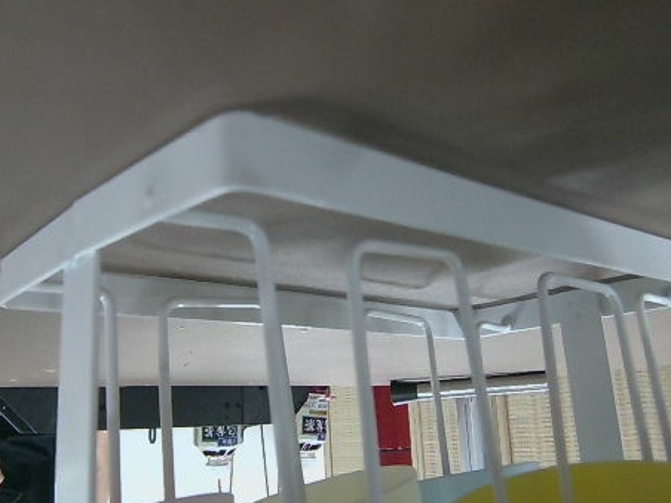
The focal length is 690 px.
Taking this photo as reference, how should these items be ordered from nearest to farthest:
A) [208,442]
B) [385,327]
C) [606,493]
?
1. [606,493]
2. [385,327]
3. [208,442]

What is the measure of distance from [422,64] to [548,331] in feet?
0.444

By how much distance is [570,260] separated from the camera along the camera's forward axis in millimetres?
183

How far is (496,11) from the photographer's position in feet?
0.309

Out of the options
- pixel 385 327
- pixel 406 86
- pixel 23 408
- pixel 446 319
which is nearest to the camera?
pixel 406 86

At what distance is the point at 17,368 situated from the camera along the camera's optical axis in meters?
0.529

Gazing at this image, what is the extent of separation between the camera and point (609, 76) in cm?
11.4

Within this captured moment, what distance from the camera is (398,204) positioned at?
0.459ft

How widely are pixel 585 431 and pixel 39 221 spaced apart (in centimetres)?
23.8

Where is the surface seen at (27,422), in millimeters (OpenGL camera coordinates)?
(-316, -175, -699)

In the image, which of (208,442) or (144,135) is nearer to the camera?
(144,135)

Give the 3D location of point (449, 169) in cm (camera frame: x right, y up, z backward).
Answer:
(2.5, 1.8, -15.3)

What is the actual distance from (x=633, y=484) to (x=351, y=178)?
0.132m

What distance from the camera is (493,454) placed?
0.184m

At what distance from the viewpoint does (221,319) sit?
25.7 centimetres

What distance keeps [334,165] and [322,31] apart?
36 mm

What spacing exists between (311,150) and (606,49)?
5.1cm

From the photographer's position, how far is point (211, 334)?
39.8 centimetres

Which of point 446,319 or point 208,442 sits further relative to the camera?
point 208,442

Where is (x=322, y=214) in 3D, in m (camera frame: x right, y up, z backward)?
(-0.003, 0.010, -0.181)

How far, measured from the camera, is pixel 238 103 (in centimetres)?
11.6

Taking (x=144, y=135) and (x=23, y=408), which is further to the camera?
(x=23, y=408)

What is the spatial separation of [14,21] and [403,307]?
252mm
